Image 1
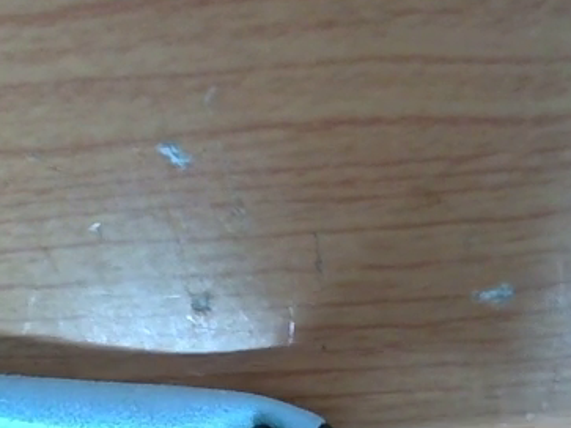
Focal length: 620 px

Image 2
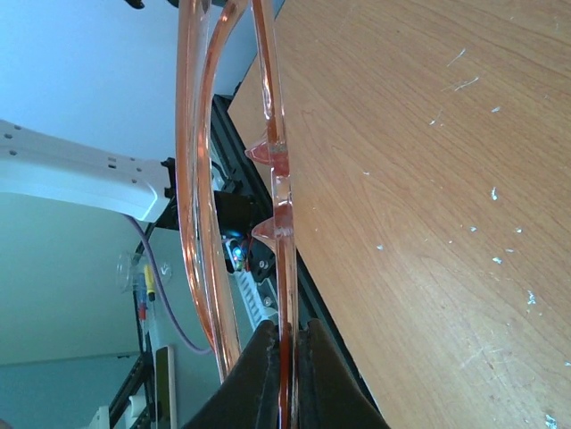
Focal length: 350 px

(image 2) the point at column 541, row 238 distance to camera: 0.24 m
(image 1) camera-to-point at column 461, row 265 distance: 0.08 m
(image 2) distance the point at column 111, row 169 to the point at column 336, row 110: 0.27 m
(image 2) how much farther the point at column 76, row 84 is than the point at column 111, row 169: 0.22 m
